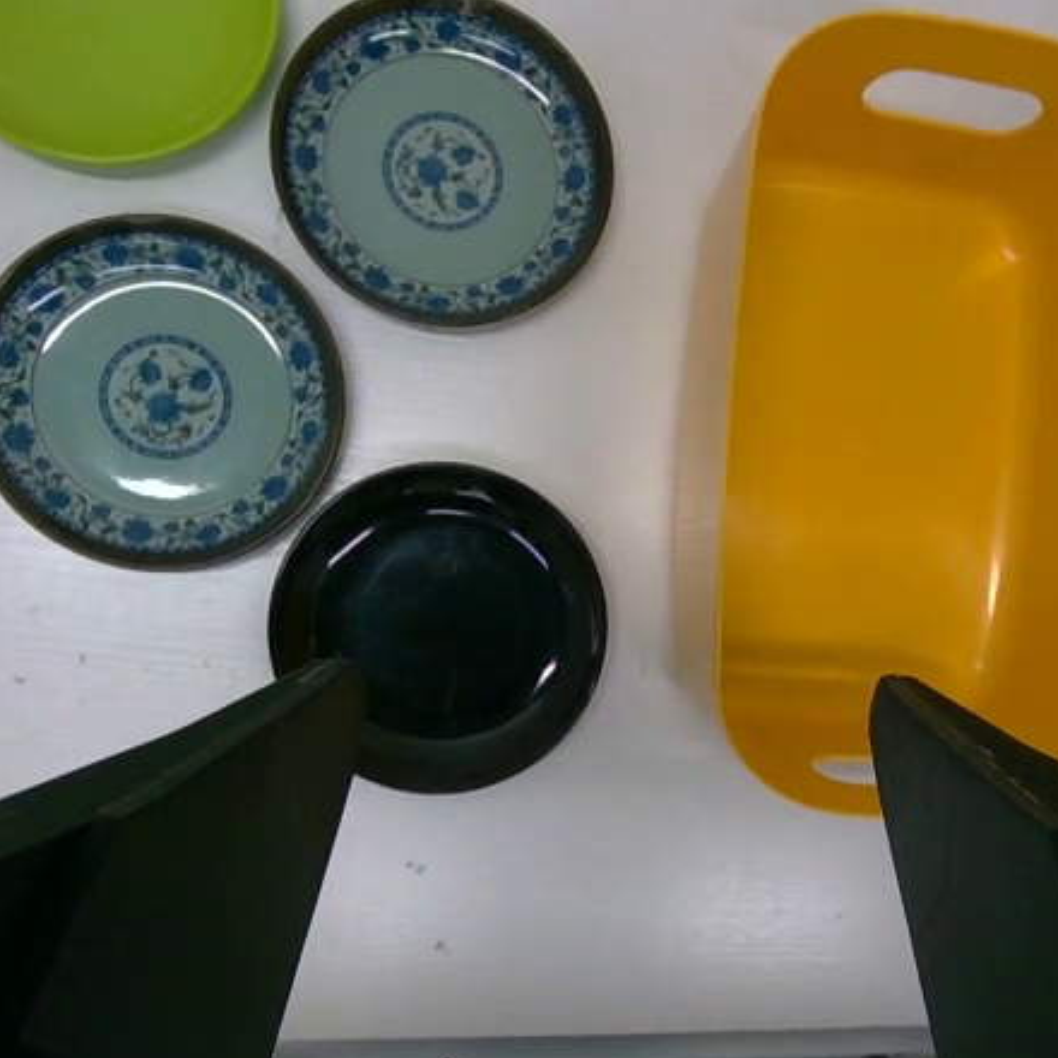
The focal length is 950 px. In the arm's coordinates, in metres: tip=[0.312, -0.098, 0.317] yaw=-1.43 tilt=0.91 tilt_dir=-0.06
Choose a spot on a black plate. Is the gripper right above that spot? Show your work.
Black plate: pixel (443, 578)
Where the gripper would land: (483, 616)
Error right in the picture ≈ -0.018 m
Error up in the picture ≈ 0.018 m
Picture right, in the arm's axes = (cos(yaw), sin(yaw)) = (cos(-1.43), sin(-1.43)) = (0.140, -0.990)
Picture up, in the arm's axes = (-sin(yaw), cos(yaw)) = (0.990, 0.140)
Move = error right · picture right + error up · picture up = -0.018 · (0.140, -0.990) + 0.018 · (0.990, 0.140) = (0.015, 0.020) m
Target = tip + move = (0.312, -0.098) + (0.015, 0.020) = (0.327, -0.078) m
Distance to move = √(0.015² + 0.020²) = 0.025 m
Lined up (within 0.02 m)? 0.025 ≥ 0.02, so no
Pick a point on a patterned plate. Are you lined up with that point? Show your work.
Patterned plate: pixel (155, 381)
Where the gripper would land: (483, 616)
Error right in the picture ≈ -0.141 m
Error up in the picture ≈ 0.102 m
Picture right, in the arm's axes = (cos(yaw), sin(yaw)) = (cos(-1.43), sin(-1.43)) = (0.140, -0.990)
Picture up, in the arm's axes = (-sin(yaw), cos(yaw)) = (0.990, 0.140)
Move = error right · picture right + error up · picture up = -0.141 · (0.140, -0.990) + 0.102 · (0.990, 0.140) = (0.081, 0.154) m
Target = tip + move = (0.312, -0.098) + (0.081, 0.154) = (0.393, 0.056) m
Distance to move = √(0.081² + 0.154²) = 0.174 m
Lined up (within 0.02 m)? 0.174 ≥ 0.02, so no
